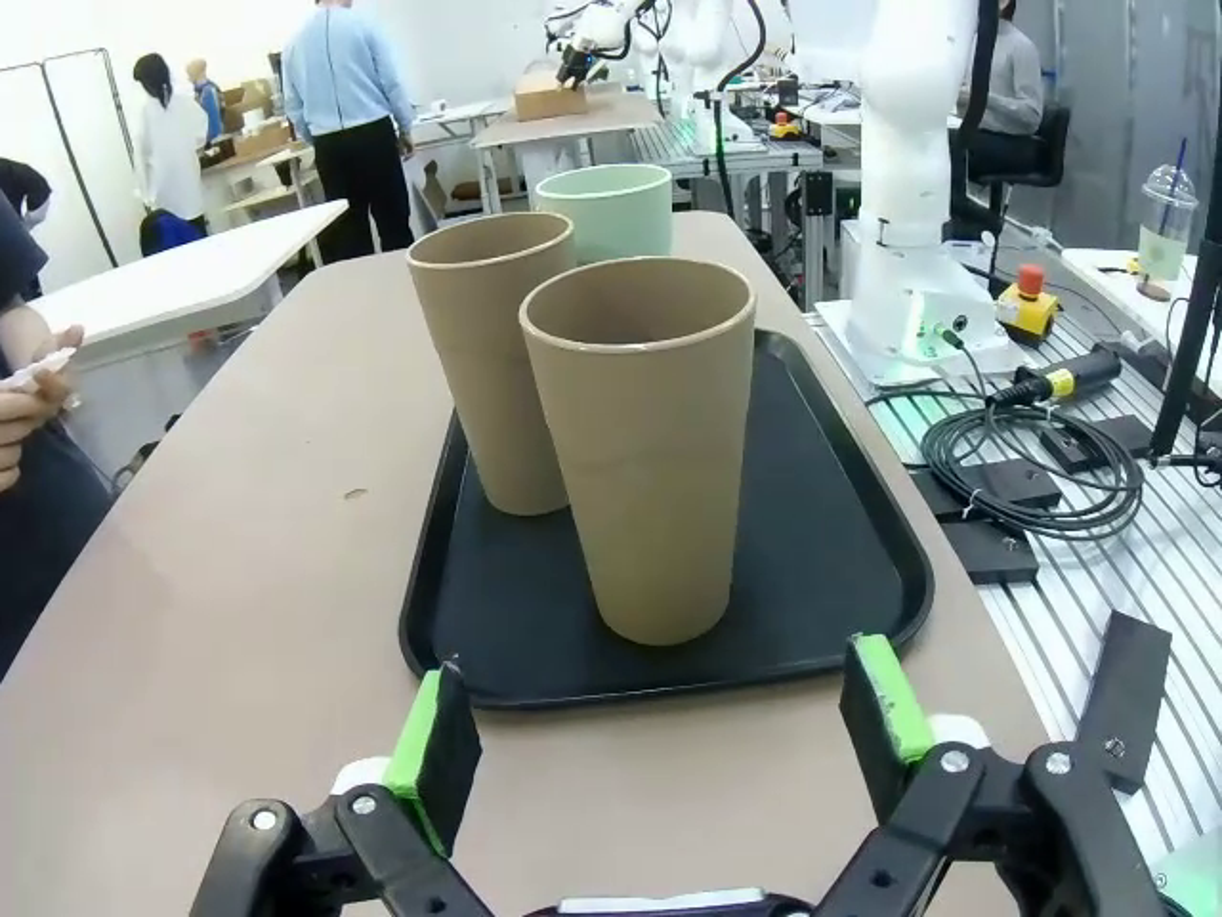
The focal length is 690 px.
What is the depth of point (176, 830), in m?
0.245
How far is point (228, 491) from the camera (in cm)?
46.4
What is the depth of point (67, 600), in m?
0.378
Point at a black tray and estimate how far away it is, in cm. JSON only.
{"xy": [829, 562], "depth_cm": 34.6}
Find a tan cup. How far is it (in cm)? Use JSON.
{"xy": [634, 352], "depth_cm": 21.2}
